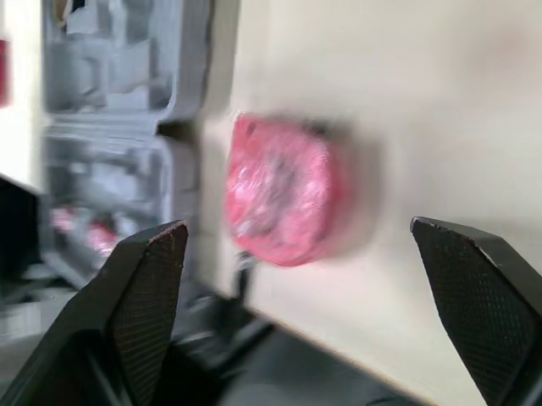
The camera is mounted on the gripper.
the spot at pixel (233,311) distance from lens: 7 inches.
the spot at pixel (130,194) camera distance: 8 inches.
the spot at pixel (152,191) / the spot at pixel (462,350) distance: 7 inches.
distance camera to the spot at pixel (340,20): 5 inches.
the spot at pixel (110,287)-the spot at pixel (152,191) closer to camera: The spot at pixel (110,287).
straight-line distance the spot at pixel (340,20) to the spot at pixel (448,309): 4 inches.
